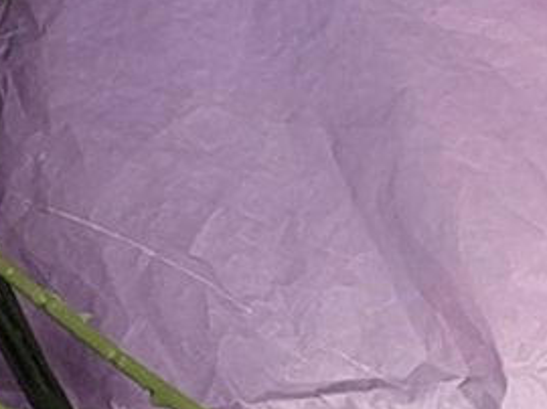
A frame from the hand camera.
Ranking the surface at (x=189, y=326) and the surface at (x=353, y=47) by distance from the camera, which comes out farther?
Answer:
surface at (x=353, y=47)
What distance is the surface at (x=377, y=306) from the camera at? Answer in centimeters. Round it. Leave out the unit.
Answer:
20
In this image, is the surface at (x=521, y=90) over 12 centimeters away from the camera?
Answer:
Yes.
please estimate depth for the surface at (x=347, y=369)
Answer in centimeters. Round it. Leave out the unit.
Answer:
20
